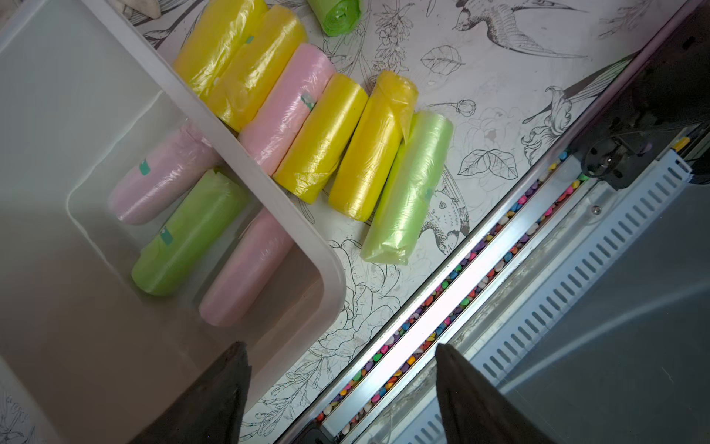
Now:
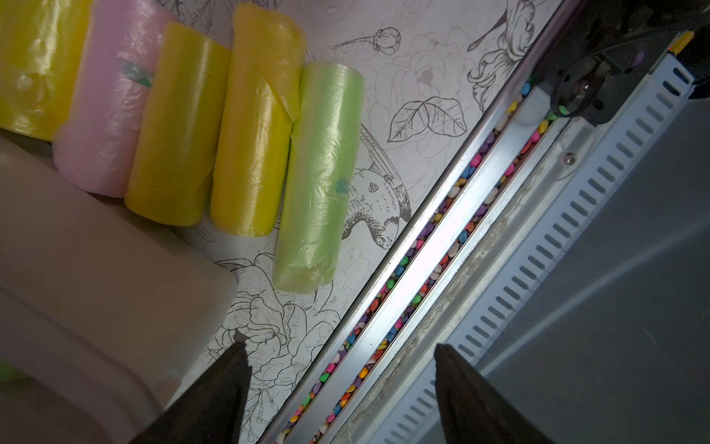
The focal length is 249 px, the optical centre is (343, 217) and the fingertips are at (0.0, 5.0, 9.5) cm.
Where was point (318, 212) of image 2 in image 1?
[410, 208]
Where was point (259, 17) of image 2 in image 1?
[396, 79]
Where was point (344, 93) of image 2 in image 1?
[441, 133]
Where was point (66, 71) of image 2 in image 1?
[260, 90]
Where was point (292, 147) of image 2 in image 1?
[396, 162]
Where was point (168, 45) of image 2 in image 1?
[332, 86]
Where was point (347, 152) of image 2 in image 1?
[436, 171]
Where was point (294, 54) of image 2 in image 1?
[413, 104]
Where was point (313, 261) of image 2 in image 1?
[400, 243]
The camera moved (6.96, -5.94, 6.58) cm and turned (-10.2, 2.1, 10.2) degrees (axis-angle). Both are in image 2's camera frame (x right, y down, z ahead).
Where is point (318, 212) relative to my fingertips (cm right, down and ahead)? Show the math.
Same point in image 1: (410, 208)
Lens distortion: small
With the camera's turn undone = (410, 208) rotated by (10.2, -2.1, -10.2) degrees = (395, 152)
Disparity in x = 395 - 318 = 77 px
Pixels from centre = 395 - 343 = 52 px
Depth = (focal length · move right - pixels from centre · move ahead) / disparity = (249 · 6.96 - 52 · 6.58) / 77 = (1733.04 - 342.16) / 77 = 1390.88 / 77 = 18.1 cm
Right of the camera = (x - centre x) · depth / focal length = (318 - 343) · 18.1 / 249 = -1.8 cm
Down from the camera = (y - centre y) · depth / focal length = (212 - 217) · 18.1 / 249 = -0.4 cm
From the fingertips = (right, down, depth) - fingertips = (-1.8, -0.4, 18.1) - (0.0, 5.0, 9.5) = (-1.8, -5.4, 8.6) cm
Is that point where the fingertips would close? no
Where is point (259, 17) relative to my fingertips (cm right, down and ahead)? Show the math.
Same point in image 1: (396, 79)
Lens distortion: small
With the camera's turn undone = (396, 79) rotated by (10.2, -2.1, -10.2) degrees = (360, 7)
Disparity in x = 360 - 259 = 101 px
Pixels from centre = 360 - 343 = 17 px
Depth = (focal length · move right - pixels from centre · move ahead) / disparity = (249 · 6.96 - 17 · 6.58) / 101 = (1733.04 - 111.86) / 101 = 1621.18 / 101 = 16.1 cm
Right of the camera ≈ -5.4 cm
Down from the camera ≈ -12.2 cm
From the fingertips = (right, down, depth) - fingertips = (-5.4, -12.2, 16.1) - (0.0, 5.0, 9.5) = (-5.4, -17.2, 6.6) cm
Is that point where the fingertips would close? no
